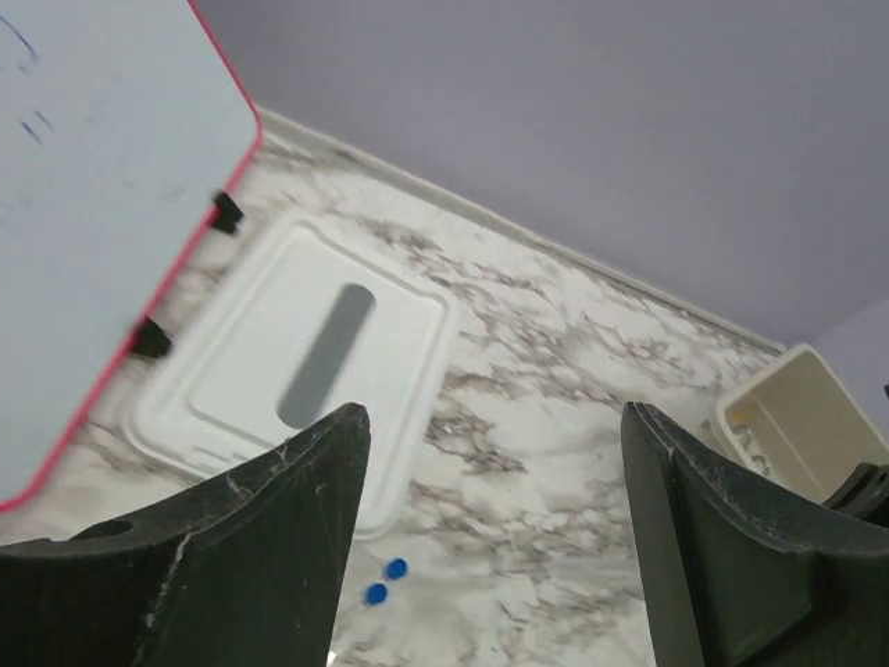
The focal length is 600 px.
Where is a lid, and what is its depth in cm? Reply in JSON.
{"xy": [324, 330], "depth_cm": 54.4}
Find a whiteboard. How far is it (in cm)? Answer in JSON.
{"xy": [99, 128], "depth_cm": 42.1}
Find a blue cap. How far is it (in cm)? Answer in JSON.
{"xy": [397, 569], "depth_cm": 47.6}
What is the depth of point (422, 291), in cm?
63.9
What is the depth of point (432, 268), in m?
0.682
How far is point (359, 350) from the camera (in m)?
0.552
